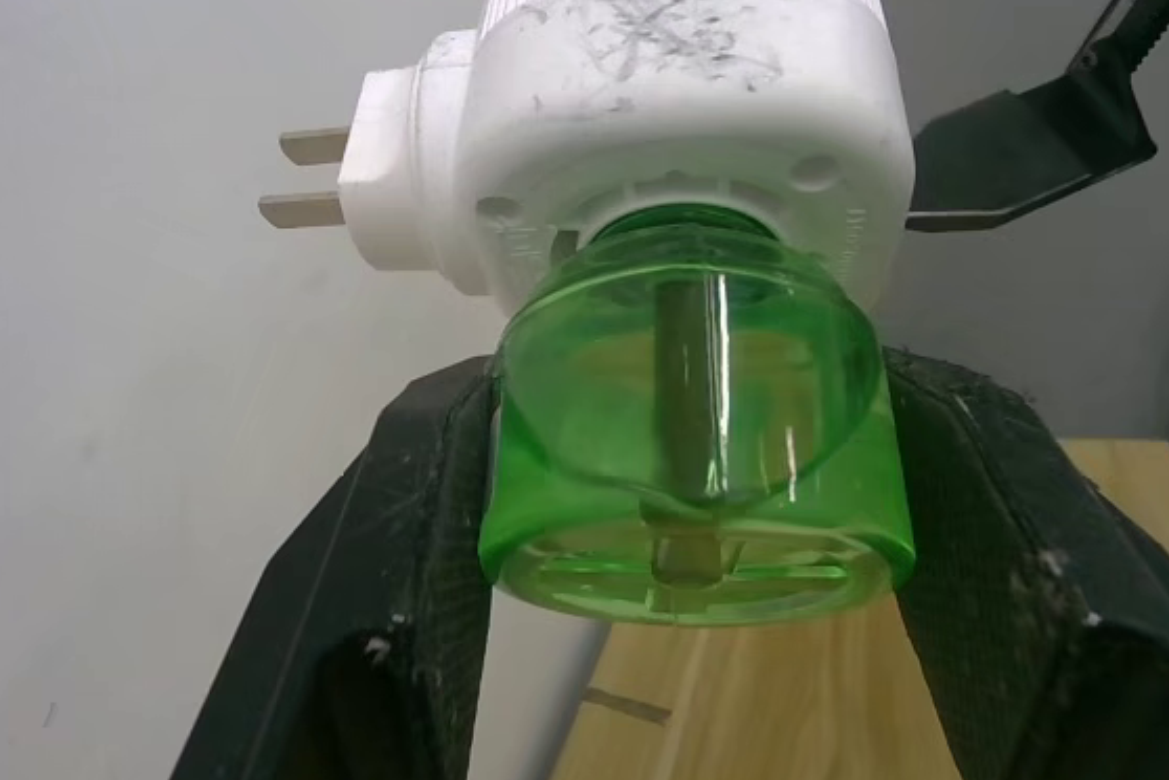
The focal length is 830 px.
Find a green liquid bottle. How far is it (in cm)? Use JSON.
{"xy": [665, 523], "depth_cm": 6.6}
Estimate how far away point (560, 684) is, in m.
0.405
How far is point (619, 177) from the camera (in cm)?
8.3
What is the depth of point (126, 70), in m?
0.220
